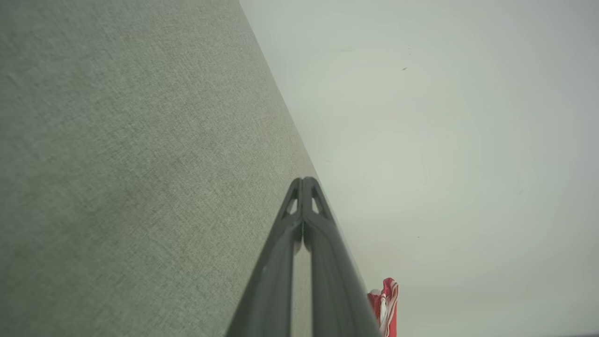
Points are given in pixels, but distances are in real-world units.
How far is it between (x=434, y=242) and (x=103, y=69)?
0.953 metres

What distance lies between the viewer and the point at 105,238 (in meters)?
0.125

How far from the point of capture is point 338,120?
61.1 centimetres

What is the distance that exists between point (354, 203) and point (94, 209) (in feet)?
2.292

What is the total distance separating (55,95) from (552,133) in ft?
2.900

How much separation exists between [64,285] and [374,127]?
62.6 centimetres

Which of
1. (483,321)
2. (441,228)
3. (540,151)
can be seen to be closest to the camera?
(540,151)

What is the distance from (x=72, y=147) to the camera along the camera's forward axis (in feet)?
0.389

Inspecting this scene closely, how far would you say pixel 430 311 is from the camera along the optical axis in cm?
104.2

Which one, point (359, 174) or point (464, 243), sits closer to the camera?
point (359, 174)

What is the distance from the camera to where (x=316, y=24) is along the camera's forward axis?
0.499 m

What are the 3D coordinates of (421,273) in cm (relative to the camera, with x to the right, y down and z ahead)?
(48.3, 37.8, 90.5)

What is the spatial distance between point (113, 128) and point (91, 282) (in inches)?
3.58

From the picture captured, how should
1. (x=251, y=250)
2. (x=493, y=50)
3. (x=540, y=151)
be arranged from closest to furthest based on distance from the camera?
(x=251, y=250) < (x=493, y=50) < (x=540, y=151)

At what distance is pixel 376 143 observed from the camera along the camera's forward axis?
25.04 inches

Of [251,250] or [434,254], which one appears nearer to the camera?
[251,250]

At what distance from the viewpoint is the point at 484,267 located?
85.2 centimetres

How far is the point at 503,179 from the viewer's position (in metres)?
0.651

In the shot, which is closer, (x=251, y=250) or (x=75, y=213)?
(x=75, y=213)

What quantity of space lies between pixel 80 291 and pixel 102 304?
0.045ft

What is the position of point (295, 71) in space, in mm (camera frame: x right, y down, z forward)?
(-12, -264, 555)

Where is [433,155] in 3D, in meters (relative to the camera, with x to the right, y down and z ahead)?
(0.373, -0.068, 0.637)

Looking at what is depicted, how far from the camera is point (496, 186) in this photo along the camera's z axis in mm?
665
